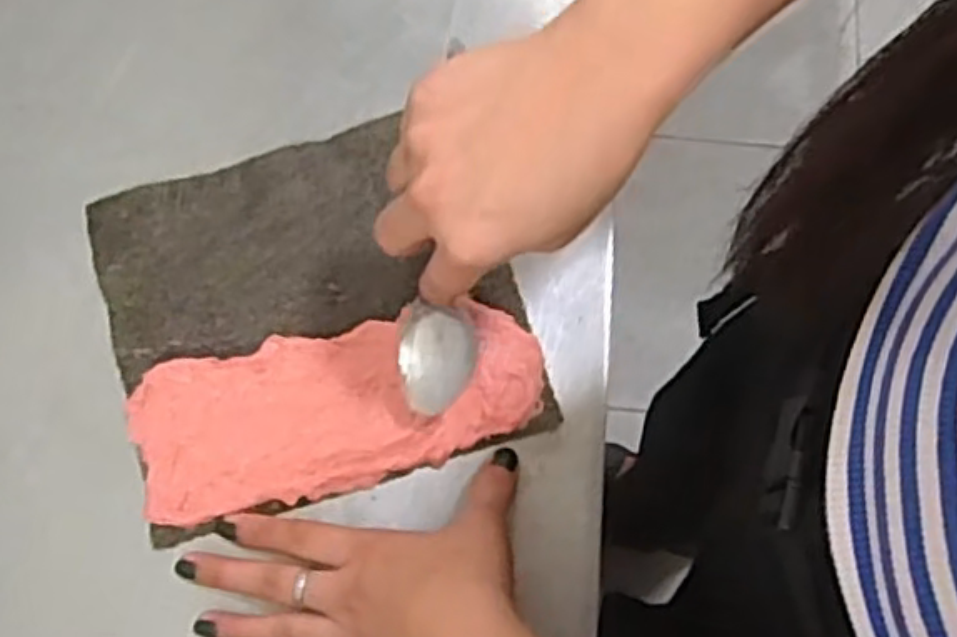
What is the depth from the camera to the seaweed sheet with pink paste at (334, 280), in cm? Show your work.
Edge pixels: (87, 211), (558, 418)
Real span across the line of sight: about 25.2 cm
Apparent span = sqrt((558 - 87)^2 + (418 - 211)^2) = 514 px
Focal length: about 990 px
Distance = focal length * real span / apparent span = 990 * 25.2 / 514 = 48.5 cm
